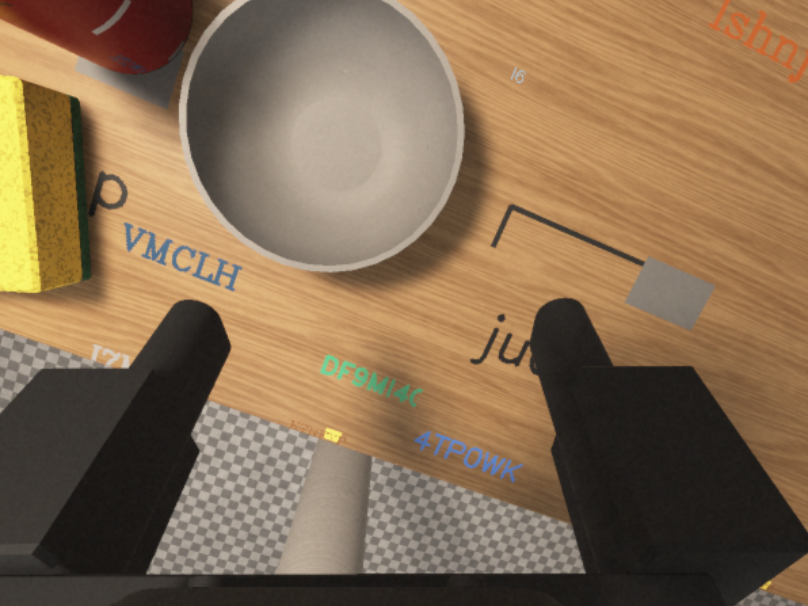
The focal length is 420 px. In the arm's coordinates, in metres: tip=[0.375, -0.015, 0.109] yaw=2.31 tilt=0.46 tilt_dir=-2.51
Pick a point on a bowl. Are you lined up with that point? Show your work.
Bowl: pixel (321, 122)
Where the gripper would land: (385, 266)
Error right in the image ≈ -0.032 m
Error up in the image ≈ 0.078 m
Image right, in the arm's axes = (cos(yaw), sin(yaw)) = (cos(2.31), sin(2.31)) = (-0.674, 0.739)
Image up, in the arm's axes = (-sin(yaw), cos(yaw)) = (-0.739, -0.674)
Move = error right × image right + error up × image up = -0.032 × (-0.674, 0.739) + 0.078 × (-0.739, -0.674) = (-0.036, -0.076) m
Goal = tip + move = (0.375, -0.015) + (-0.036, -0.076) = (0.339, -0.091) m
Length of the move = √((-0.036)² + (-0.076)²) = 0.084 m
Lined up (within 0.02 m)? 0.084 ≥ 0.02, so no
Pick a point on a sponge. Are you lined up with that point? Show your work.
Sponge: pixel (30, 187)
Where the gripper would land: (385, 266)
Error right in the image ≈ -0.161 m
Error up in the image ≈ 0.044 m
Image right, in the arm's axes = (cos(yaw), sin(yaw)) = (cos(2.31), sin(2.31)) = (-0.674, 0.739)
Image up, in the arm's axes = (-sin(yaw), cos(yaw)) = (-0.739, -0.674)
Move = error right × image right + error up × image up = -0.161 × (-0.674, 0.739) + 0.044 × (-0.739, -0.674) = (0.076, -0.149) m
Goal = tip + move = (0.375, -0.015) + (0.076, -0.149) = (0.451, -0.164) m
Length of the move = √(0.076² + (-0.149)²) = 0.167 m
Lined up (within 0.02 m)? 0.167 ≥ 0.02, so no
